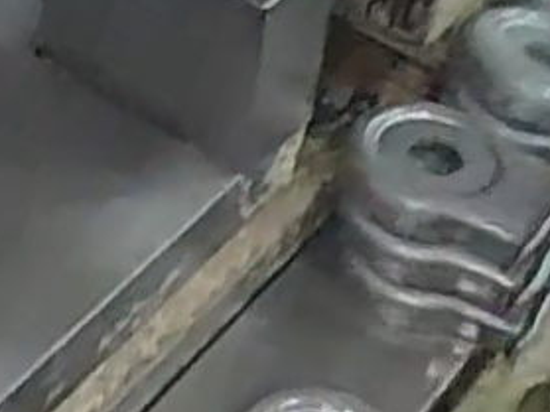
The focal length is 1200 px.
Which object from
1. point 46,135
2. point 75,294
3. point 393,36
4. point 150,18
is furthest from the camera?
point 393,36

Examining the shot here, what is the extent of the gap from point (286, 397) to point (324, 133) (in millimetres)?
184

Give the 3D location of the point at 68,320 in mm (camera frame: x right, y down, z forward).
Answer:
(-87, 48, 501)

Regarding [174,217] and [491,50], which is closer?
[174,217]

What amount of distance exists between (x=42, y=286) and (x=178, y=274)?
7.2 centimetres

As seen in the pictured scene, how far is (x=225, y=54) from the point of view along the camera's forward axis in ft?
2.060

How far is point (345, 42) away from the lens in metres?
0.736

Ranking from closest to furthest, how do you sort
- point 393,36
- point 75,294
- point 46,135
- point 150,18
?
point 75,294
point 46,135
point 150,18
point 393,36

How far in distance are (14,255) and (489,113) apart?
30.4 cm

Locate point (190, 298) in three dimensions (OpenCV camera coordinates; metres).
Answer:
(-0.043, 0.047, 0.611)

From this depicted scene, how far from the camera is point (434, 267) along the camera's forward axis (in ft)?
2.113

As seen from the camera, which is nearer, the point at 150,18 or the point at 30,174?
the point at 30,174

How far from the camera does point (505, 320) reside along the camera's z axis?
65.2 cm

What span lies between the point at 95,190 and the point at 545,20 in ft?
1.049

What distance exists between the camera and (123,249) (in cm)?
52.9

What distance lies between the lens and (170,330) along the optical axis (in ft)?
1.994

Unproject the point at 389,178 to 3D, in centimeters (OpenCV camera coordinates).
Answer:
(6.1, -1.5, 65.1)

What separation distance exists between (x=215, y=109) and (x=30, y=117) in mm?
120

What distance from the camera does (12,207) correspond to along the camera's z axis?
0.525 m

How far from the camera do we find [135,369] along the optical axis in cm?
59.1

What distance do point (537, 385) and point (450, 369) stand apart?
0.151 ft

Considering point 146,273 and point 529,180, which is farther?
point 529,180

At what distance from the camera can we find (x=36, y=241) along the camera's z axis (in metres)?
0.518
